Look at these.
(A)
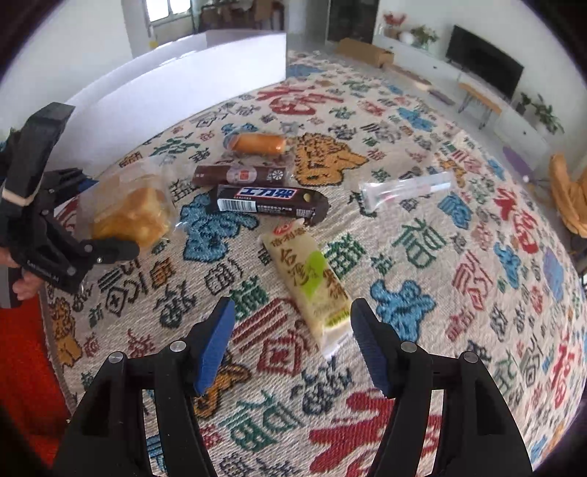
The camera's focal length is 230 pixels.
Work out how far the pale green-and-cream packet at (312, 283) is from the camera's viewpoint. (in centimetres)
approximately 15 cm
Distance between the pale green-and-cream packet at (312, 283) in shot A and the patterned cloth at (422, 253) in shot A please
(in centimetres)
approximately 11 cm
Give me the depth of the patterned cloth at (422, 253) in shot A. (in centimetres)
approximately 18 cm
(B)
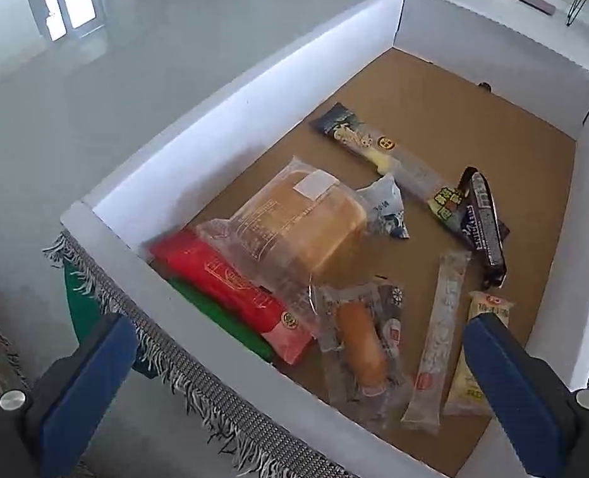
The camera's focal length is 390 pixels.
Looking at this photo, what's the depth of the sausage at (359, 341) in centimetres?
approximately 24 cm
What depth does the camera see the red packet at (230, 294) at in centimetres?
approximately 26 cm
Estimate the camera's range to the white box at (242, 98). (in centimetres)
approximately 28 cm
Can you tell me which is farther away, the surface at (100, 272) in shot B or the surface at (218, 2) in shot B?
the surface at (218, 2) in shot B
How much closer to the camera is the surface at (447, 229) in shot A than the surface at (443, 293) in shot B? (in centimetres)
10 cm
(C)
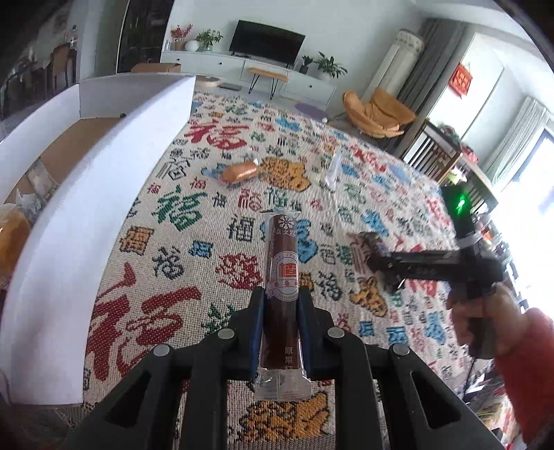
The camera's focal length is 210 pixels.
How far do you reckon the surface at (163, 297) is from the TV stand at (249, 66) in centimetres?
approximately 277 cm
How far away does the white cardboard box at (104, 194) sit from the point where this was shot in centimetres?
approximately 14 cm
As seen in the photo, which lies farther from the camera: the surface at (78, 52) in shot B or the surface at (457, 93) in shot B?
the surface at (78, 52) in shot B
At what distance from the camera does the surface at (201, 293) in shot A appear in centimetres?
approximately 16 cm
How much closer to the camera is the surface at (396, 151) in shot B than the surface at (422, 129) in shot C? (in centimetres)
144 cm
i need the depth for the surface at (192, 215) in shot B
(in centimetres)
approximately 31 cm
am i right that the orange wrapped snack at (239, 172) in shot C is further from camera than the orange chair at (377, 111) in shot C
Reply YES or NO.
NO
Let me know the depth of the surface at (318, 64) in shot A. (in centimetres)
approximately 41 cm
